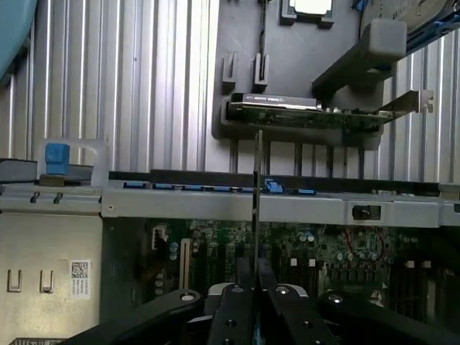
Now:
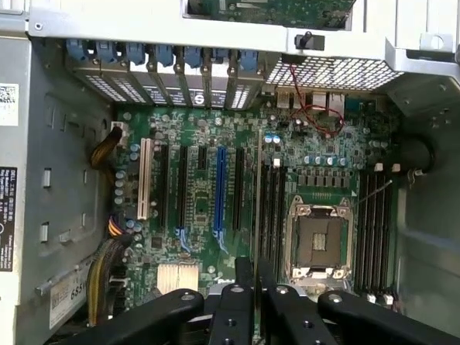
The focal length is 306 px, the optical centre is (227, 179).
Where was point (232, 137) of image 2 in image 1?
[267, 234]
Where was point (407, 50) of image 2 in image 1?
[456, 205]
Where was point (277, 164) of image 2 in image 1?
[313, 264]
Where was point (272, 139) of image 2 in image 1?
[306, 238]
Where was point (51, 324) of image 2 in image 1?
out of view
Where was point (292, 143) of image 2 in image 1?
[325, 238]
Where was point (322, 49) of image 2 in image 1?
[378, 219]
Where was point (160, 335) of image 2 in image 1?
on the gripper
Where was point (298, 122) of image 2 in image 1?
hidden
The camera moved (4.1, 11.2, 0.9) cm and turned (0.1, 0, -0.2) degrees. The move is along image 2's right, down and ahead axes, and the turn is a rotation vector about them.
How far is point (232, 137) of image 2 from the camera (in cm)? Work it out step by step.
Match in image 1: (267, 234)
Lens distortion: small
Without the rotation = (267, 234) rotated by (-0.1, 0, 0.2) degrees = (267, 235)
Shift in y = 235 - 137 = 98 px
Pixels from centre = 235 - 179 = 56 px
Depth = (focal length × move down - pixels from centre × move ahead) / shift = (306 × 11.2 - 56 × 0.9) / 98 = (3427.2 - 50.4) / 98 = 3376.8 / 98 = 34.5 cm
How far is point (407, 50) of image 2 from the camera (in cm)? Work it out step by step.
Match in image 1: (456, 205)
Lens distortion: small
Without the rotation = (456, 205) rotated by (-0.1, 0, 0.2) degrees = (456, 206)
Shift in y = 206 - 50 = 156 px
Pixels from centre = 206 - 179 = 27 px
Depth = (focal length × move down - pixels from centre × move ahead) / shift = (306 × 11.2 - 27 × 0.9) / 156 = (3427.2 - 24.3) / 156 = 3402.9 / 156 = 21.8 cm
